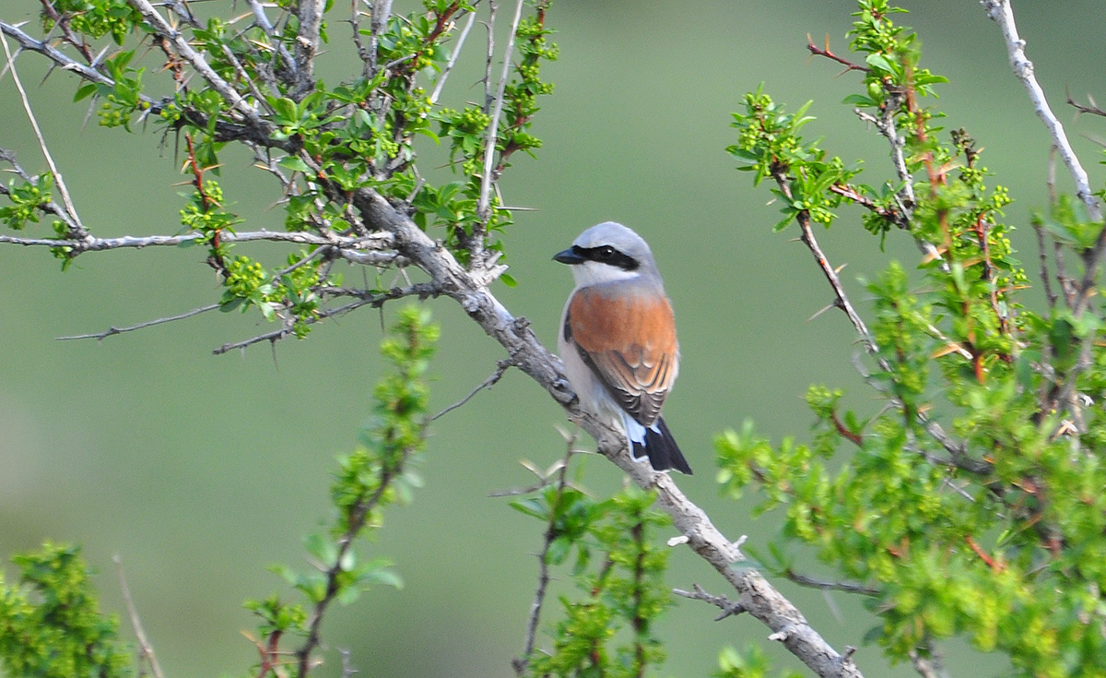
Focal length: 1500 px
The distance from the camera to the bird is 36 inches.
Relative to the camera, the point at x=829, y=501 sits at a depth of 22 inches.
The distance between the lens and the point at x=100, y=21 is 27 inches.
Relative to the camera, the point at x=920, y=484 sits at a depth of 22 inches.
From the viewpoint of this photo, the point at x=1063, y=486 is 21 inches away.
